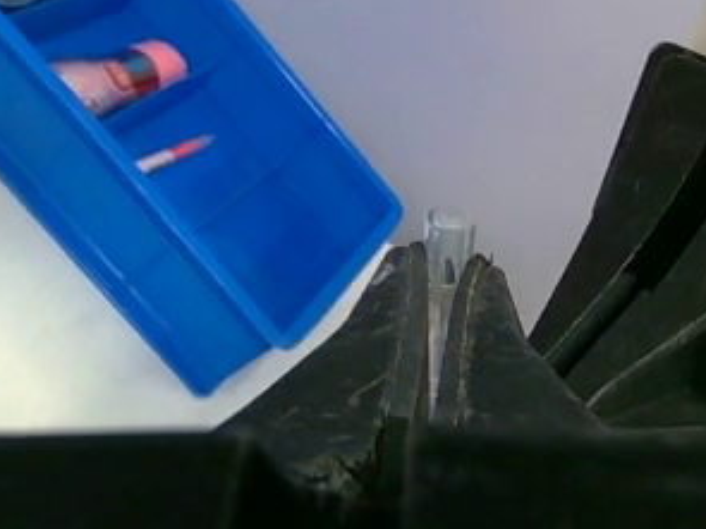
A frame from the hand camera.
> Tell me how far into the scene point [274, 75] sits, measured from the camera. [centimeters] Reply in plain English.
The depth of point [274, 75] is 69cm.
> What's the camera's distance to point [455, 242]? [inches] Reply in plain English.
Seen from the camera, point [455, 242] lies at a depth of 6in.
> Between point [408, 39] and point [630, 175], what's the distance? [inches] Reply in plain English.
The actual distance between point [408, 39] and point [630, 175] is close to 23in.
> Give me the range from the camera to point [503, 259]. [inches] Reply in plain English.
The distance between the lens and point [503, 259] is 34in.
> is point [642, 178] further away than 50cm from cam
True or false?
False.
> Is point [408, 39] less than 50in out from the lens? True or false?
True.
